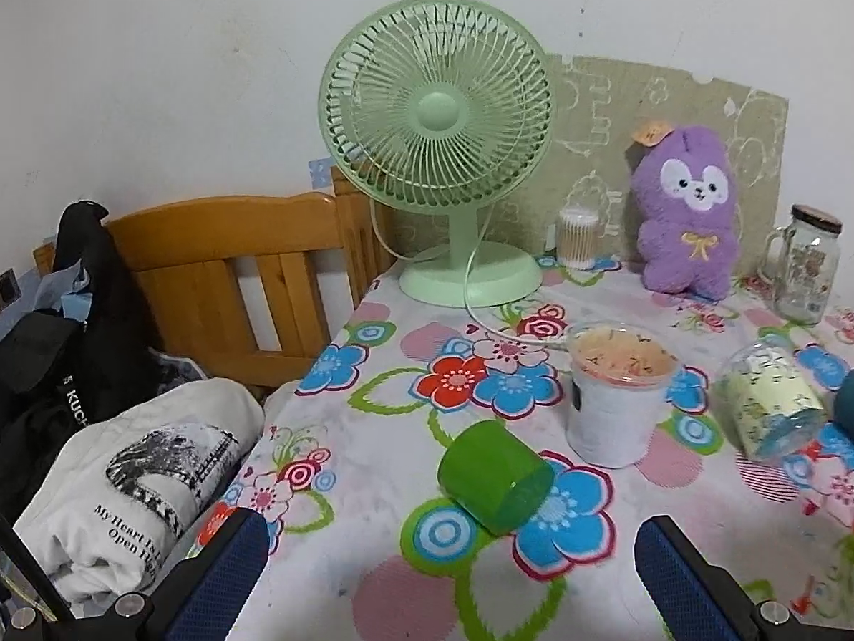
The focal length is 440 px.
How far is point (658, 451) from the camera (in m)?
0.286
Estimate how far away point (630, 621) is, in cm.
19.3
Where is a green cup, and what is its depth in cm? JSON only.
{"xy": [489, 473], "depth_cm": 22.9}
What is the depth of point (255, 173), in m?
0.586
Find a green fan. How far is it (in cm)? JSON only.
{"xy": [438, 91], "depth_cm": 30.6}
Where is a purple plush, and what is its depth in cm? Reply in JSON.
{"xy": [681, 185], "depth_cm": 42.7}
